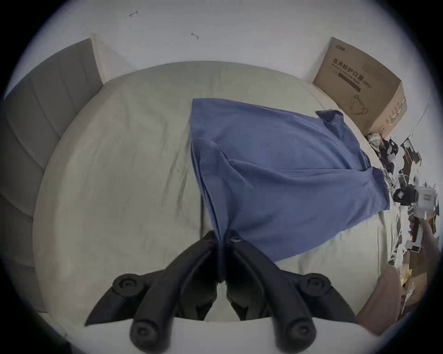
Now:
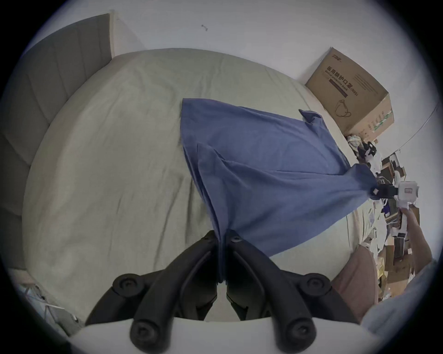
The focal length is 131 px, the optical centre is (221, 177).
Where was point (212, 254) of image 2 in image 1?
on the gripper
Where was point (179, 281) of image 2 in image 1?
on the gripper
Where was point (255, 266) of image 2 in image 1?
on the gripper
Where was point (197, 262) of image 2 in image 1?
on the gripper
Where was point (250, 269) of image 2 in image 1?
on the gripper
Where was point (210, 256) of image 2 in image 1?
on the gripper
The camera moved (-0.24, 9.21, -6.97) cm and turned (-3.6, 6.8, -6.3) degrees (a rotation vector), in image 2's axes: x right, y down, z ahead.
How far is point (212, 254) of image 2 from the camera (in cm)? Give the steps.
Same point in image 1: it moves with the camera, so can't triangulate
Depth by eye ≈ 7.8 cm
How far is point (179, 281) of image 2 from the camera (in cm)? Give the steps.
Same point in image 1: it moves with the camera, so can't triangulate
Depth by eye ≈ 4.7 cm
